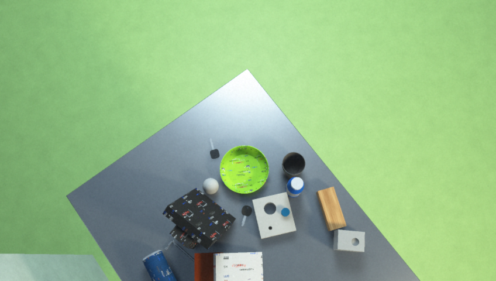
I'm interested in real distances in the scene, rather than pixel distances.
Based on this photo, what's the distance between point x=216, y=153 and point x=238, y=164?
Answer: 7 centimetres
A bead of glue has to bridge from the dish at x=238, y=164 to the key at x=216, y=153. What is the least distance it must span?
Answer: 2 centimetres
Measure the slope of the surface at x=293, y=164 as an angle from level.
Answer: 0°
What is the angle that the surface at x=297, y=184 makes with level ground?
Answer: 0°
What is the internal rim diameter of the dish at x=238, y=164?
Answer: 13 centimetres
